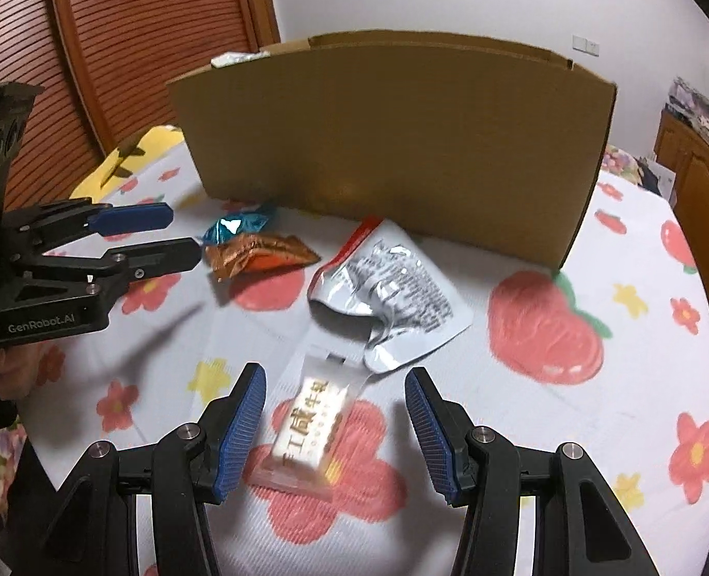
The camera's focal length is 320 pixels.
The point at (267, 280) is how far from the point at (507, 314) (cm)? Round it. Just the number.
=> 14
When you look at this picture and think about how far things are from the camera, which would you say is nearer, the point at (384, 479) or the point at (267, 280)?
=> point at (384, 479)
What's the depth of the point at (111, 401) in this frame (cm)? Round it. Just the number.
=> 14
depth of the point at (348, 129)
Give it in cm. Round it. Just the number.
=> 17
